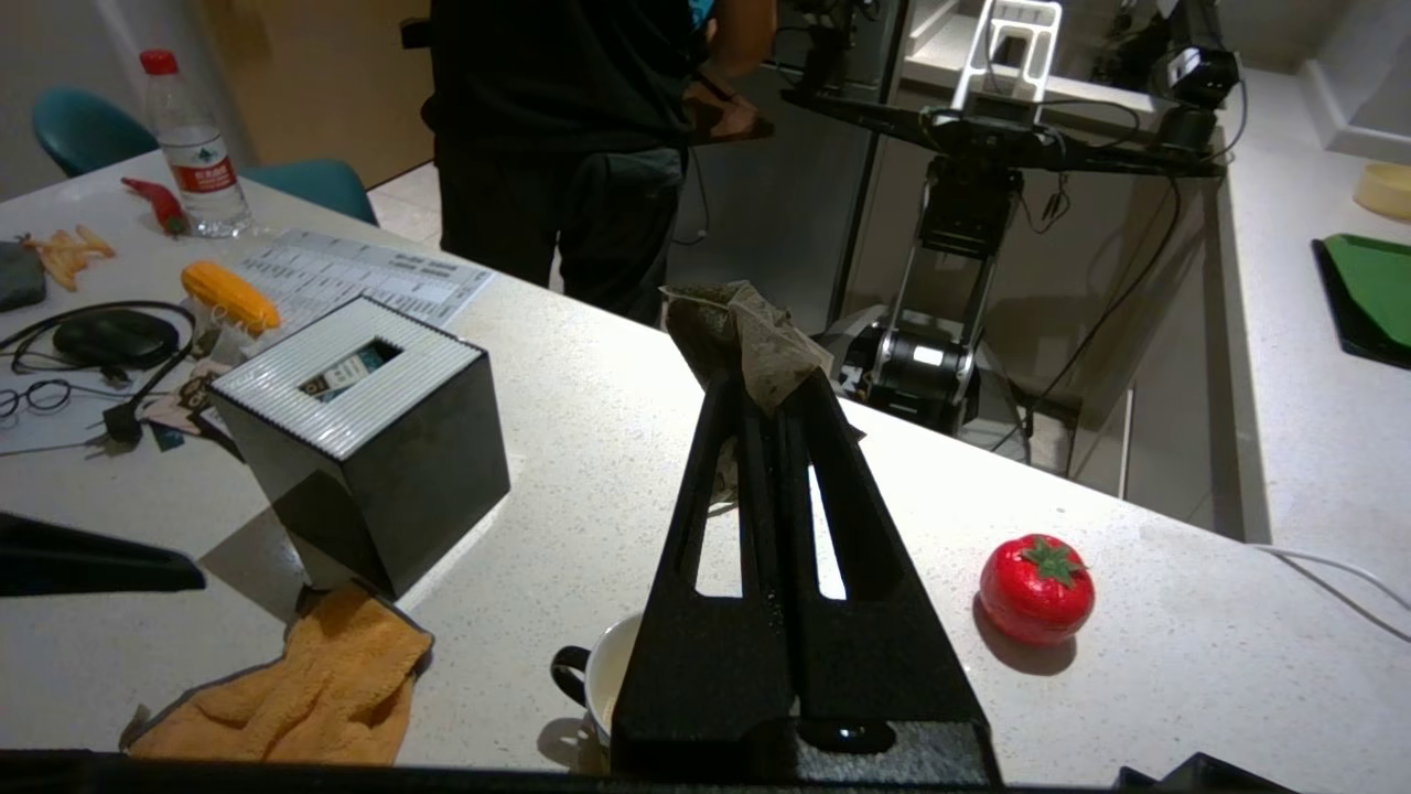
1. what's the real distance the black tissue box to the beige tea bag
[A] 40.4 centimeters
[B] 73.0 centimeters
[A]
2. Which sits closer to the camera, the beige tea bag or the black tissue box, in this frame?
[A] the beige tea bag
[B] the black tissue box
[A]
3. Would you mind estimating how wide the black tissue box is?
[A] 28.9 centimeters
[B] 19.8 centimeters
[B]
